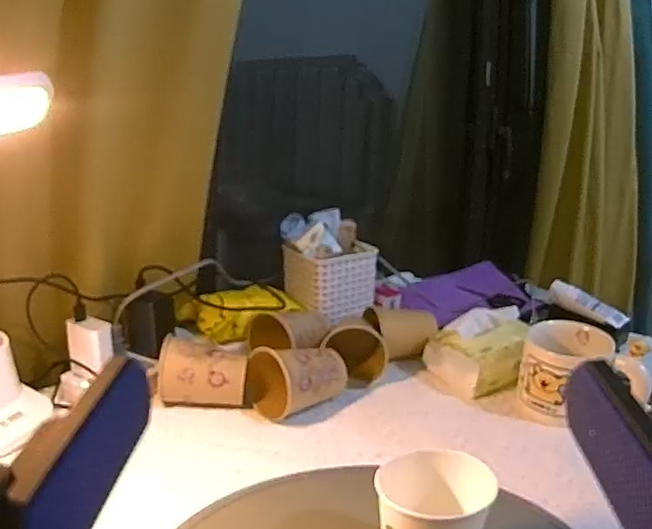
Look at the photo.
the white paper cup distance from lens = 26.7 cm
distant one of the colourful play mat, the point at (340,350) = Colourful play mat not visible
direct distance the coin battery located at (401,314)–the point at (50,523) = Not in the image
